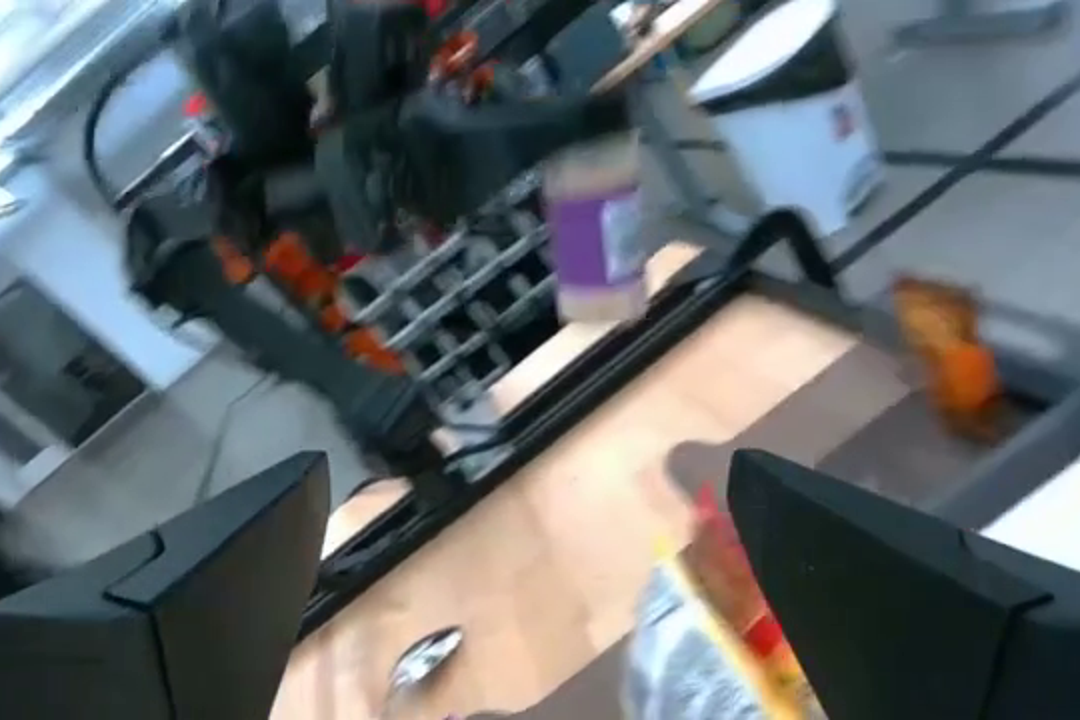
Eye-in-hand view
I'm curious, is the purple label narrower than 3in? Yes.
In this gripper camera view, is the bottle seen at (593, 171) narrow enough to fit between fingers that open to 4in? Yes.
